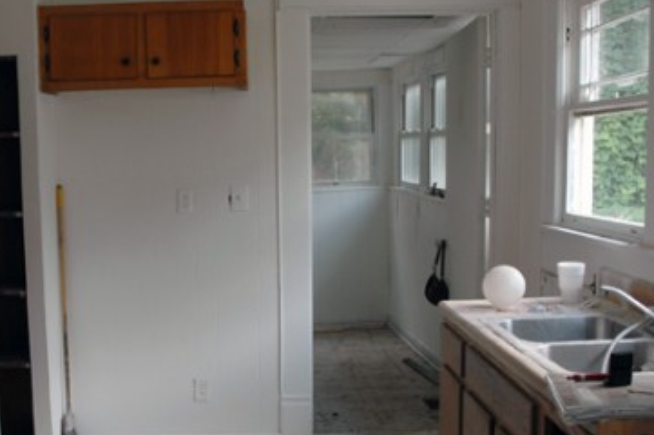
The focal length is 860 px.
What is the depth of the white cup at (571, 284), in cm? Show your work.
Edge pixels: (571, 261), (571, 302)
Actual size ≈ 14.3 cm
Apparent size = 302 − 261 = 41 px
Depth = focal length × actual size ÷ apparent size = 860 × 14.3 ÷ 41 = 300.0 cm
